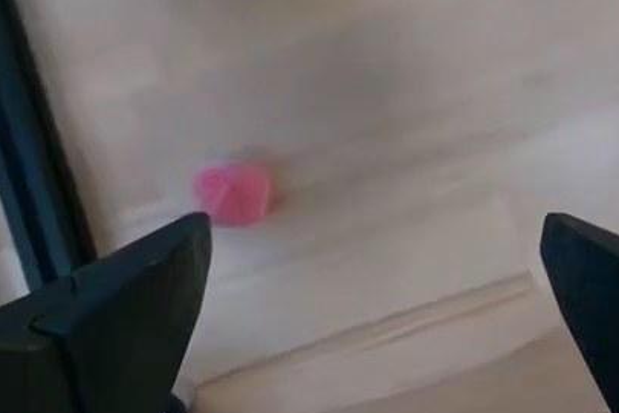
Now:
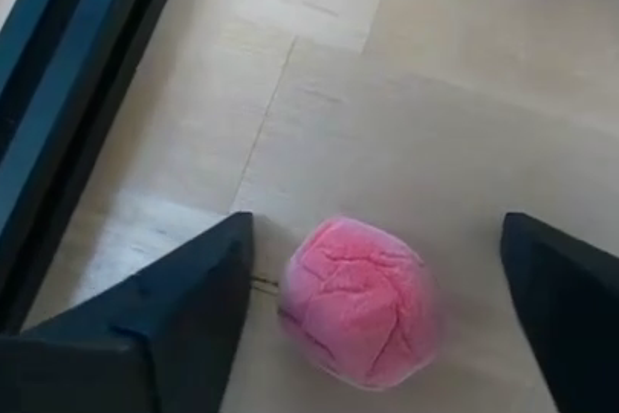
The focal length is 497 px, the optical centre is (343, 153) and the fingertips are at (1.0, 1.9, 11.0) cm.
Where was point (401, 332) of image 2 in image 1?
[242, 194]
